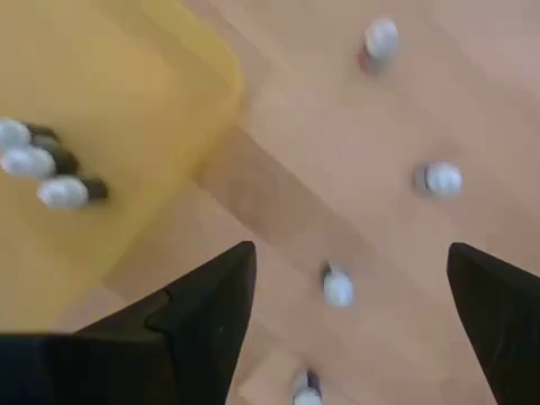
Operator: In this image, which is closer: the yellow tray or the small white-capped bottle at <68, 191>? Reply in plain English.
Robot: I'd say the small white-capped bottle.
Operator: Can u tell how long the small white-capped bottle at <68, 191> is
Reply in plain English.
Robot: It measures roughly 4 cm.
